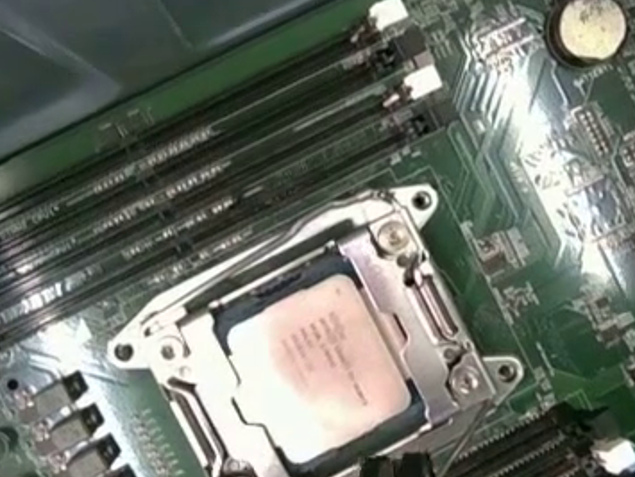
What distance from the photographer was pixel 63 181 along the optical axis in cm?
20.2

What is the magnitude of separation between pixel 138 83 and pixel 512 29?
10.8 cm

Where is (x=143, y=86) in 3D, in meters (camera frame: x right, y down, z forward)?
(-0.049, -0.043, 0.201)

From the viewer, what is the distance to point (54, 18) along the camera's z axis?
5.25 inches

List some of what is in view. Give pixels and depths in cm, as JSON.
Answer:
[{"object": "cpu", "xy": [319, 367], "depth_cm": 19.8}, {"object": "socket", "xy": [449, 306], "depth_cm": 20.1}]

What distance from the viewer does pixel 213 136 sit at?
0.661 ft

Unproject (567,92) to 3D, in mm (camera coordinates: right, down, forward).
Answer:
(74, -43, 205)

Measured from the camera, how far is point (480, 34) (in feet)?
0.667

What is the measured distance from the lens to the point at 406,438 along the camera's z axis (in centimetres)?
20.4

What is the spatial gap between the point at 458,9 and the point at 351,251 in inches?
3.05

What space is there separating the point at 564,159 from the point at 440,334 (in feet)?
0.208

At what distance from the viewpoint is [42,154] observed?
0.663 ft

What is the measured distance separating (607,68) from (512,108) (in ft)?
0.103

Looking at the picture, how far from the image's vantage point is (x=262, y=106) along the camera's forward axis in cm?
20.1

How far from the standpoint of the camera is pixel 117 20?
148mm
